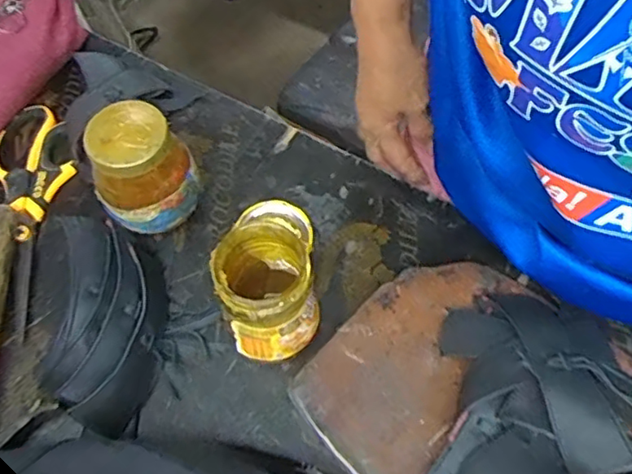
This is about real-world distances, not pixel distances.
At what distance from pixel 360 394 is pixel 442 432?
5.5 cm

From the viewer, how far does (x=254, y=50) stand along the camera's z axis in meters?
1.568

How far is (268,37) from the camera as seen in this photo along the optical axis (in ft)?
5.185

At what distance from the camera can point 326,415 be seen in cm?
37.4

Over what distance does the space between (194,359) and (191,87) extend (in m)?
0.246

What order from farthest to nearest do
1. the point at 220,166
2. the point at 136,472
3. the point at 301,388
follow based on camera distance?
the point at 220,166 → the point at 301,388 → the point at 136,472

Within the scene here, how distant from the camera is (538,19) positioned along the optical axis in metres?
0.181

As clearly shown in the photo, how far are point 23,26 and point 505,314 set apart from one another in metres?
0.443

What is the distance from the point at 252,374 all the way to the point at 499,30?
28.6 cm

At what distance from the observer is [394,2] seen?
429mm

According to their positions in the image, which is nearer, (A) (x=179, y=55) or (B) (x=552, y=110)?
(B) (x=552, y=110)

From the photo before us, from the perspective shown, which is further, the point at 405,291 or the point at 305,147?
the point at 305,147

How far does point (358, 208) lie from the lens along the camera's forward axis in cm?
46.4

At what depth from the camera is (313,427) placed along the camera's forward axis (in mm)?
370

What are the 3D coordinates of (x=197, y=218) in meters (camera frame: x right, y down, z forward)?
(-0.093, -0.014, 0.462)

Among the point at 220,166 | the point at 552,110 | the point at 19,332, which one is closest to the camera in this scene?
the point at 552,110

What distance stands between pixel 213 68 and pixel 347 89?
2.697ft

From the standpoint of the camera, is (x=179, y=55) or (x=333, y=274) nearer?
(x=333, y=274)

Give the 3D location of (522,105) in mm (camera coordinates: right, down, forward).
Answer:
(75, -48, 216)

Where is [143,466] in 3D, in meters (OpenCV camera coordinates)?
(-0.088, 0.117, 0.302)

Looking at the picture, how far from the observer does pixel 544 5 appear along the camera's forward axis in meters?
0.176

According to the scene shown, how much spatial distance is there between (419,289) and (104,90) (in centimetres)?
29.6

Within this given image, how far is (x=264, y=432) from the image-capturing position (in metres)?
0.388
